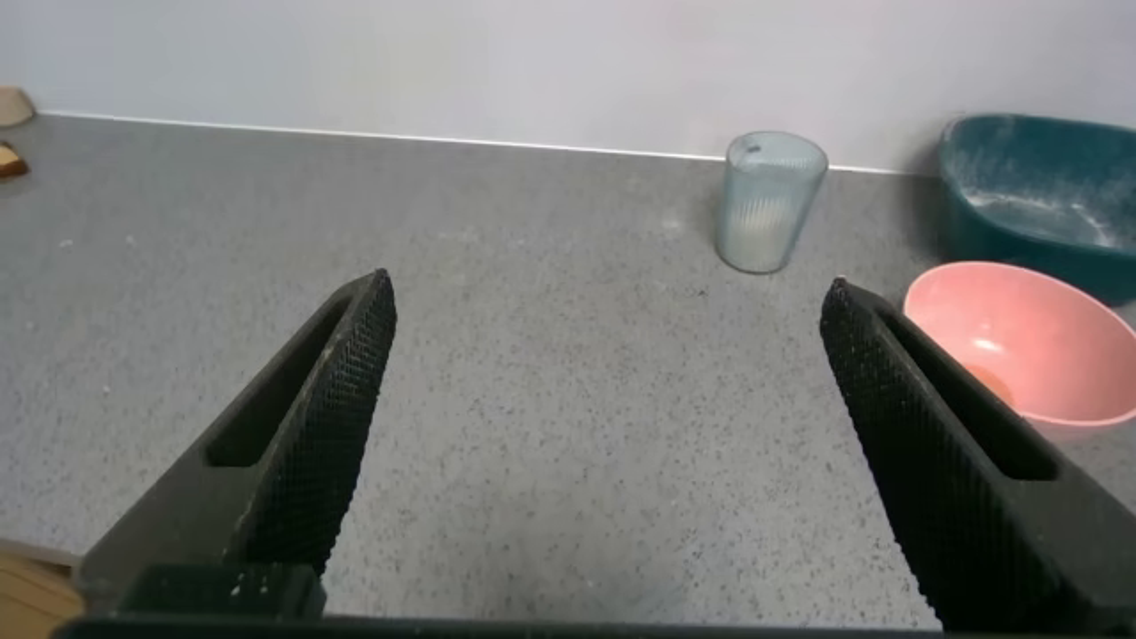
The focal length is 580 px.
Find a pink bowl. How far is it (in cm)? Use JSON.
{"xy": [1028, 341], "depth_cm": 43.4}
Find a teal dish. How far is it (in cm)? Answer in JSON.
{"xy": [1048, 178], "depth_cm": 57.6}
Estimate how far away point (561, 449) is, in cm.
42.6
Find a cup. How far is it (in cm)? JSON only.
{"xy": [771, 201], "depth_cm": 49.0}
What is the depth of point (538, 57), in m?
0.658
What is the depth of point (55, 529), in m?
0.397
